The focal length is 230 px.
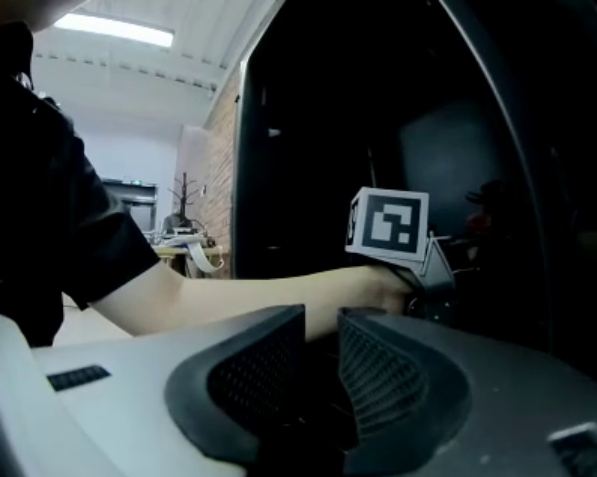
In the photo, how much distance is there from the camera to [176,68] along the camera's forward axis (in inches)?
84.48

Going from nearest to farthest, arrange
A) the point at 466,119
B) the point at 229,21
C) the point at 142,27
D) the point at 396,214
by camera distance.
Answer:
the point at 396,214 < the point at 466,119 < the point at 142,27 < the point at 229,21

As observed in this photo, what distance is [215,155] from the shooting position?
2.086 meters

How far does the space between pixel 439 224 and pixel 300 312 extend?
378 mm

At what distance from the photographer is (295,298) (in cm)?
23.4

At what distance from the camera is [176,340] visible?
7.5 cm

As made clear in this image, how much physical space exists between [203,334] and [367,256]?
17.6 cm

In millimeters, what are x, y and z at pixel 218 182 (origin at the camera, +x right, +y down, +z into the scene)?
(-716, -477, 1934)

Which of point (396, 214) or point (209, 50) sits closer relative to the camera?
point (396, 214)

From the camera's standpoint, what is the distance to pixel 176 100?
8.070ft

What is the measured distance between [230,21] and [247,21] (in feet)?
0.599

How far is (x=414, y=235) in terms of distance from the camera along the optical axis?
0.621 ft

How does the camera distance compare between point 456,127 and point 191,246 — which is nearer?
point 456,127

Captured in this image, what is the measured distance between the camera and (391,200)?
0.652 ft

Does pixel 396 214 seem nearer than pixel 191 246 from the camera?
Yes

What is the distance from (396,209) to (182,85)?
11.039 feet

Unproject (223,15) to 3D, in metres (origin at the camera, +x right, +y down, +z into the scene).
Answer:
(-0.798, -2.093, 1.516)

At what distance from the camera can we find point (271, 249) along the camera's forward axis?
1.164ft

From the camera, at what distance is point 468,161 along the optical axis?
1.045 feet

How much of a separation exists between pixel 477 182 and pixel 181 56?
3.101 metres

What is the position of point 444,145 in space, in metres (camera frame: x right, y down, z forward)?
(0.273, -0.167, 0.349)

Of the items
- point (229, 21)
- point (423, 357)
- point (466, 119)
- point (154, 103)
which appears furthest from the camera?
point (154, 103)

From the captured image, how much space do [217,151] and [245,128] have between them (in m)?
1.971
